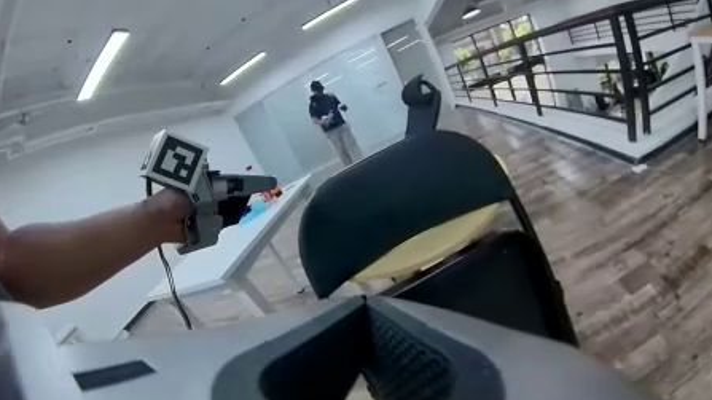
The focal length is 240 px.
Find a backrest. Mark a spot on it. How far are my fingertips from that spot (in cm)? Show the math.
Where the fingertips would meet: at (356, 289), depth: about 10.7 cm
Backrest: at (424, 180), depth: about 45.9 cm
Forward = object depth - fingertip depth = 45.9 - 10.7 = 35.2 cm
Right of the fingertips: about 11.0 cm
Down from the fingertips: about -4.5 cm
Straight-line distance = sqrt(forward^2 + right^2 + down^2) = sqrt(35.2^2 + 11.0^2 + (-4.5)^2) = 37.2 cm
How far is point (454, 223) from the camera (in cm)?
45.5
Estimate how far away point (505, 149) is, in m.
2.301
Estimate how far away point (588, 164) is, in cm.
139.7
